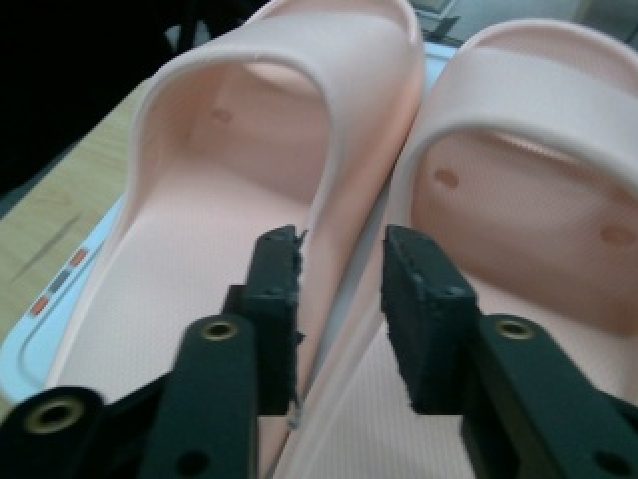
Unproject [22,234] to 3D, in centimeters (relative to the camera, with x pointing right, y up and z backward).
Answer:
(-30.2, 0.5, -42.9)

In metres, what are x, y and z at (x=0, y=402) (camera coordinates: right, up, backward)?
(-0.261, -0.134, -0.344)

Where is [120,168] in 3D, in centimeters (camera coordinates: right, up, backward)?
(-21.7, 7.8, -46.6)

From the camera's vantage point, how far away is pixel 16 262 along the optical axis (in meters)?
0.412

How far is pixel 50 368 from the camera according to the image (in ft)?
0.541

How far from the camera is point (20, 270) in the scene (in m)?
0.407

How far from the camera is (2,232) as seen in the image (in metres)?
0.433

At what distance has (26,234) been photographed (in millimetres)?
428

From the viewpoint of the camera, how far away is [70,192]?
0.454 m

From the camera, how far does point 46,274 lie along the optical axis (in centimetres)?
40.2

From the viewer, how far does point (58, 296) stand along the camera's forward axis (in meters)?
0.192

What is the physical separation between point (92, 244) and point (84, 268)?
12mm

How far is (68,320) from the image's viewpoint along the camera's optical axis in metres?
0.171
